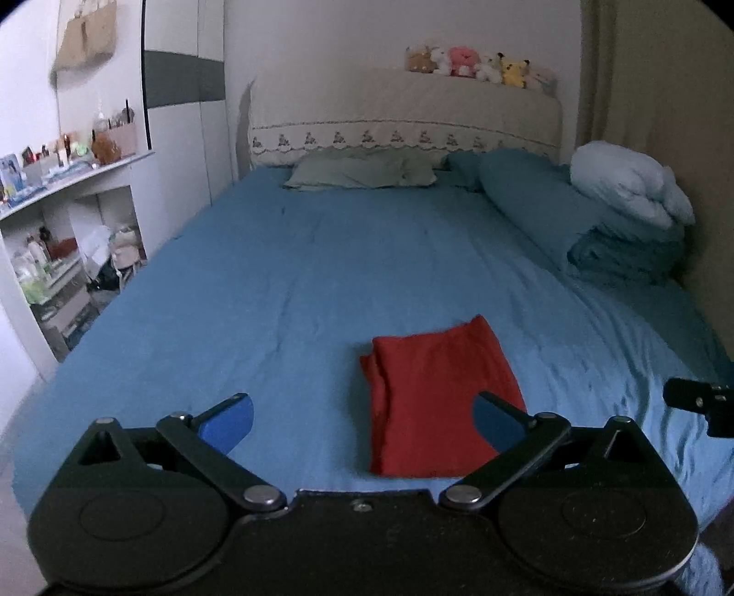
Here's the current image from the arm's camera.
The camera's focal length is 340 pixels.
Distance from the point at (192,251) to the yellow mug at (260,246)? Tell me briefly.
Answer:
There isn't a yellow mug in this view.
Is there a pale green pillow in this image? Write 1 for yes and 0 for no.
Answer:
1
what is distance of the point at (531,399) to the camera
Tell me briefly.
Answer:
Somewhere near 46.7 centimeters.
How far away does the point at (540,421) sit from the point where this was shot? Tell me briefly.
Answer:
Roughly 9.2 centimeters.
What's the range from the camera to the long blue bolster? Tell me briefly.
Answer:
The long blue bolster sits about 94.0 centimeters away.
Where in the image do you see a wide bed, and how far from the camera (in cm)?
Answer:
(320,274), 76.6 centimeters
